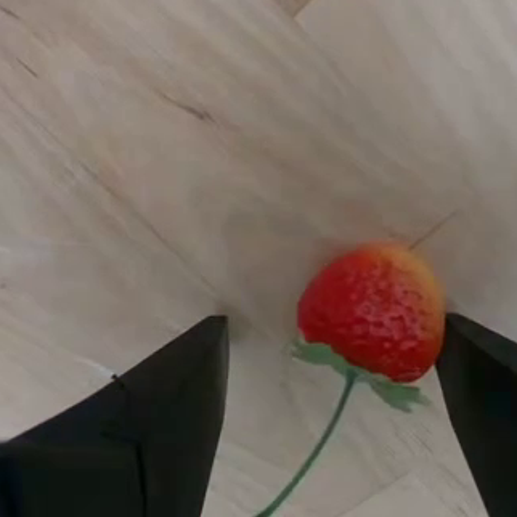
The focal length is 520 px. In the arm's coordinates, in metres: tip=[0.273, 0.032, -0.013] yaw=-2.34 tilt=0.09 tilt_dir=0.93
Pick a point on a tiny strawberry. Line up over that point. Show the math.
Tiny strawberry: at (371, 309)
Where the gripper would land: (331, 334)
Offset right in the image ≈ 0.007 m
Offset up in the image ≈ 0.014 m
Image right, in the arm's axes = (cos(yaw), sin(yaw)) = (cos(-2.34), sin(-2.34)) = (-0.696, -0.718)
Image up, in the arm's axes = (-sin(yaw), cos(yaw)) = (0.718, -0.696)
Move = offset right · image right + offset up · image up = 0.007 · (-0.696, -0.718) + 0.014 · (0.718, -0.696) = (0.005, -0.015) m
Target = tip + move = (0.273, 0.032) + (0.005, -0.015) = (0.278, 0.017) m
Length of the move = √(0.005² + (-0.015)²) = 0.016 m
Lined up already (within 0.02 m)? 0.016 < 0.02, so yes
